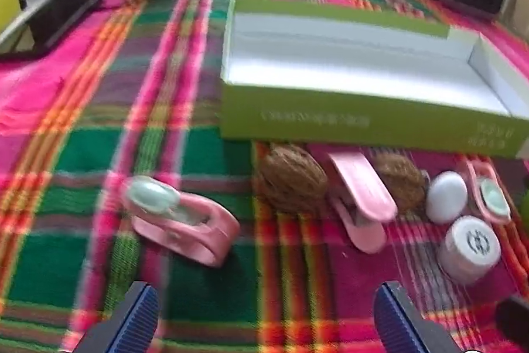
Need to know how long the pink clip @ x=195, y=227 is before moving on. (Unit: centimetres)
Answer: About 4.9 cm, I think.
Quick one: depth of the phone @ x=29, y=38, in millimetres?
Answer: Looks like 269 mm.
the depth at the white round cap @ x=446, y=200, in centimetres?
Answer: I'd estimate 15.9 cm.
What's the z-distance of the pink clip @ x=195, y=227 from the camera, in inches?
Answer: The pink clip @ x=195, y=227 sits about 5.4 in away.
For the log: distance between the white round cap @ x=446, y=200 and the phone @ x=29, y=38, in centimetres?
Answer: My estimate is 36.4 cm.
